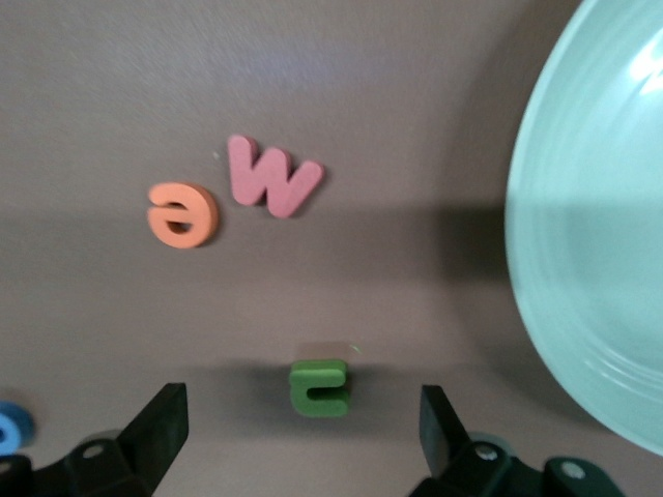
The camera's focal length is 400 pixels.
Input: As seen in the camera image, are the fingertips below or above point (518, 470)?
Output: In the camera image, the fingertips are above point (518, 470).
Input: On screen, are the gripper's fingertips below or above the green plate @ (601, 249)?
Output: In the 2D image, the gripper's fingertips are below the green plate @ (601, 249).
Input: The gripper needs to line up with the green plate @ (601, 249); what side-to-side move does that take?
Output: Should be 0.109 m right.
